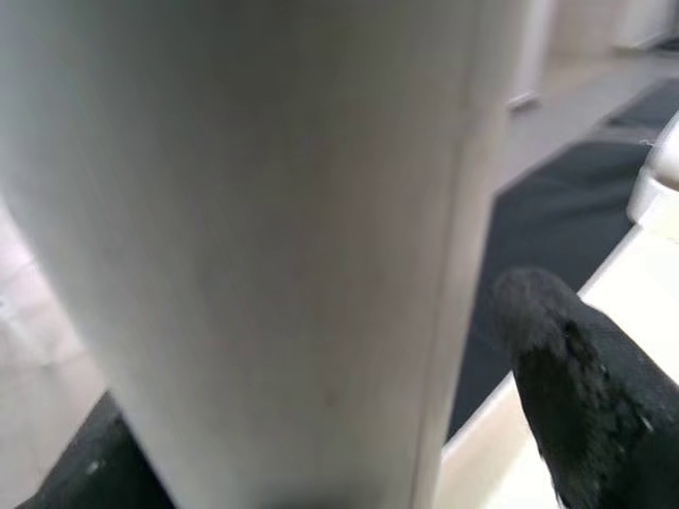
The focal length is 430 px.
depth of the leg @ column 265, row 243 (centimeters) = 4.8
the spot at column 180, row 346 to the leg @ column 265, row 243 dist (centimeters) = 1.9
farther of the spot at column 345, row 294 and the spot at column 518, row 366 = spot at column 518, row 366
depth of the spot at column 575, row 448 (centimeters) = 6.4
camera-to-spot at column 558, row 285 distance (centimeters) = 7.9
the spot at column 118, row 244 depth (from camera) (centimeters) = 5.0
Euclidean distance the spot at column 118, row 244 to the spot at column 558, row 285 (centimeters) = 7.2
